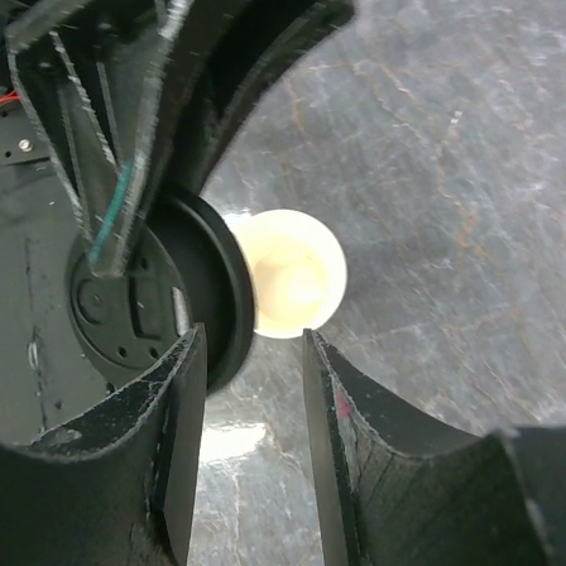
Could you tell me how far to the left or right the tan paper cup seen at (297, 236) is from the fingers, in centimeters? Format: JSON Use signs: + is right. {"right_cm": 2.9}
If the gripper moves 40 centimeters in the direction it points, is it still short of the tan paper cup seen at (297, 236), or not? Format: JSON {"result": false}
